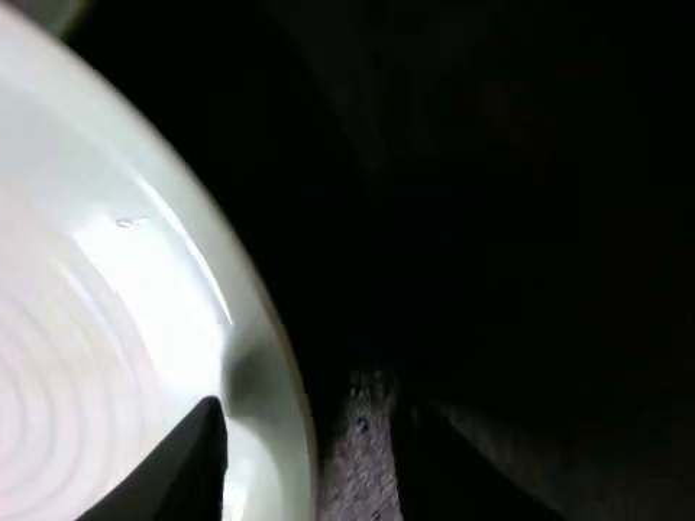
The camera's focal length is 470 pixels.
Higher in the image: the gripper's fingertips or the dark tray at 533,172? In the image, the dark tray at 533,172 appears higher than the gripper's fingertips.
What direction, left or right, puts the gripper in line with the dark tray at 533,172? That's right.
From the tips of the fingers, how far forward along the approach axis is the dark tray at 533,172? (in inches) About 0.8 in.
